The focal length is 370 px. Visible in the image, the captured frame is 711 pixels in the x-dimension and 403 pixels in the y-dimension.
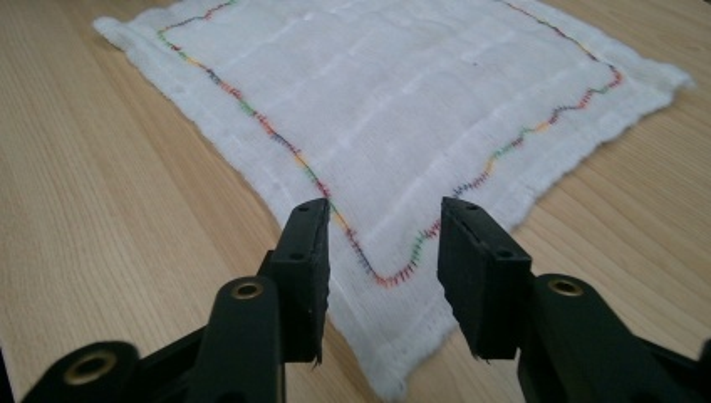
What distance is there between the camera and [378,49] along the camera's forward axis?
0.774ft

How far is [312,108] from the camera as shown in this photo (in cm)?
21.1

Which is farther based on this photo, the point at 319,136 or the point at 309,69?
the point at 309,69

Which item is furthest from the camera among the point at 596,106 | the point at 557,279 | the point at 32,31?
the point at 32,31

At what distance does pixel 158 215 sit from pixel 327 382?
10.8 centimetres

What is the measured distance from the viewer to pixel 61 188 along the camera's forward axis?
6.94 inches

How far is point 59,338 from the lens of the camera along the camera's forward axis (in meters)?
0.139

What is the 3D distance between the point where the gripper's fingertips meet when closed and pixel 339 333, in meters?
0.056

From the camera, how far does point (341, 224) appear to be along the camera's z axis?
170mm

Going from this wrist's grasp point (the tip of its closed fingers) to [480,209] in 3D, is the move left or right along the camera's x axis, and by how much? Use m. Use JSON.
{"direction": "right", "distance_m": 0.023}

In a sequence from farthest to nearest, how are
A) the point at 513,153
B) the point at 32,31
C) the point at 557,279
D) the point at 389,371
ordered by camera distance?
the point at 32,31 > the point at 513,153 > the point at 389,371 > the point at 557,279

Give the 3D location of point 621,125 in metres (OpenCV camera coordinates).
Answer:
(0.156, -0.045, 0.212)

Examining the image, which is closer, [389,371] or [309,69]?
[389,371]

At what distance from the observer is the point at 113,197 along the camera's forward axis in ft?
0.573

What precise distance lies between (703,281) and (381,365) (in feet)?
0.481

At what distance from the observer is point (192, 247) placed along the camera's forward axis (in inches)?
6.34

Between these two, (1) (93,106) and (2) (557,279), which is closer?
(2) (557,279)

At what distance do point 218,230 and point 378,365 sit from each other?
9.0 centimetres

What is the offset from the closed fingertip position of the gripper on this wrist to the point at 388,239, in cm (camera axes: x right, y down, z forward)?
(0.6, 1.1, 5.4)

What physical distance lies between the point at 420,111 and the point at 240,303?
0.551 ft

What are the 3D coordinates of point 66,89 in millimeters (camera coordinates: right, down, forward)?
(-172, -66, 215)

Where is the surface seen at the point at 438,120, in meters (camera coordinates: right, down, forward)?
(0.047, -0.046, 0.207)

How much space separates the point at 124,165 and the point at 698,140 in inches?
12.39

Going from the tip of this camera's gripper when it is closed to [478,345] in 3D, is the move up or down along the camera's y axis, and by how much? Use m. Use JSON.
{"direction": "down", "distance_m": 0.023}

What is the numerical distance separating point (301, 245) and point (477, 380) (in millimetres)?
98

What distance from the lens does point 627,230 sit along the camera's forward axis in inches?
6.76

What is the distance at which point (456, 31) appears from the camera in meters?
0.254
